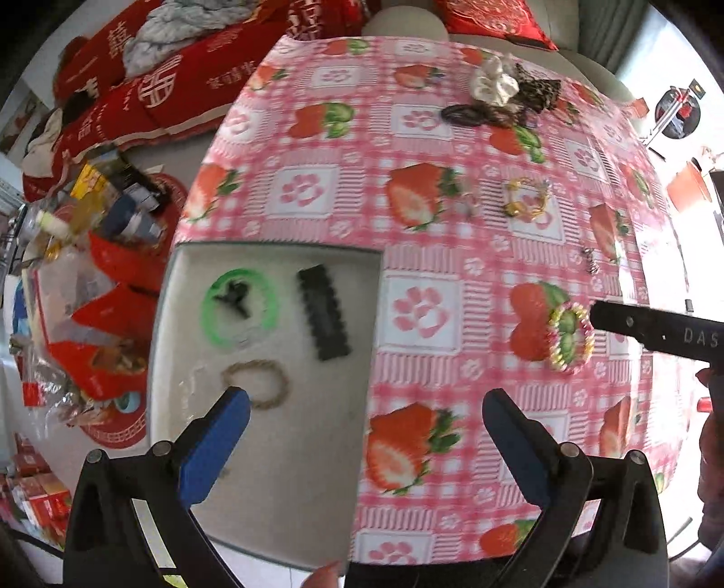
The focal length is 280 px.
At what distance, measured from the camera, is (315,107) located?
12.03 inches

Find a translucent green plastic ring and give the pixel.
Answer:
(213,312)

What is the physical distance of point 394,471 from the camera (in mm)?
214

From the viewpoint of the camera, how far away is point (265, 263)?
0.25 metres

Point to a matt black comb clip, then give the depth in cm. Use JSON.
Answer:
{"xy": [324, 312], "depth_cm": 23.4}

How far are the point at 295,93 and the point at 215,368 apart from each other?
0.39 meters

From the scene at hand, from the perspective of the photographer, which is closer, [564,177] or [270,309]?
[270,309]

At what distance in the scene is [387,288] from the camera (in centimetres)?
24.6

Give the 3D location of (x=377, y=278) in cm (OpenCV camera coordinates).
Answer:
(1.1, -2.7, 24.1)

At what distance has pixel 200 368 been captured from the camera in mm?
234

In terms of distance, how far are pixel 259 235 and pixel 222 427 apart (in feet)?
0.74

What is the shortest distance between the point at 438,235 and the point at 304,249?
125mm

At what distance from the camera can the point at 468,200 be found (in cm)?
25.9

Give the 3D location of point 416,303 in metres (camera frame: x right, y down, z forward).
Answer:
(0.045, -0.005, 0.241)

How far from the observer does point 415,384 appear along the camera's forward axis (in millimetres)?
228

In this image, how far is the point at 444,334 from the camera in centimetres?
23.4

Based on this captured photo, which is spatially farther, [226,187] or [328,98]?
[328,98]

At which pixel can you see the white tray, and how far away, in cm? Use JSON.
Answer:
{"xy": [290, 452], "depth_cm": 21.5}

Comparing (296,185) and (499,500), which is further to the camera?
(296,185)

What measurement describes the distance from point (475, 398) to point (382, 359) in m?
0.09
